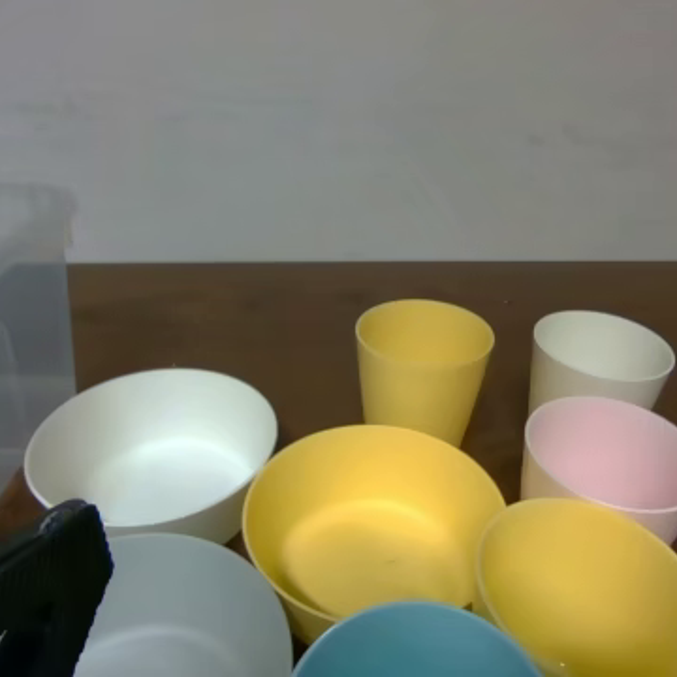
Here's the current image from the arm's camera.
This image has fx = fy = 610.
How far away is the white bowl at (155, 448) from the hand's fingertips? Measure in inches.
11.7
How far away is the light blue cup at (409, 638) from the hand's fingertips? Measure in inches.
4.6
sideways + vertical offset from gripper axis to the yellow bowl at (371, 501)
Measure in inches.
0.4 left / 5.9 down
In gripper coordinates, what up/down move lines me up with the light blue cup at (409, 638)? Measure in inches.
3.8 down
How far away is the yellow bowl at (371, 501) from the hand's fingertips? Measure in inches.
9.7
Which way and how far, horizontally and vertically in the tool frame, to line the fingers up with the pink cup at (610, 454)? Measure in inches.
4.3 right / 4.3 down
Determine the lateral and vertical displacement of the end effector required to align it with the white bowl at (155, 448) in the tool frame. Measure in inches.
5.5 left / 5.4 down
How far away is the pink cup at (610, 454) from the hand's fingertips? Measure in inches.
9.5
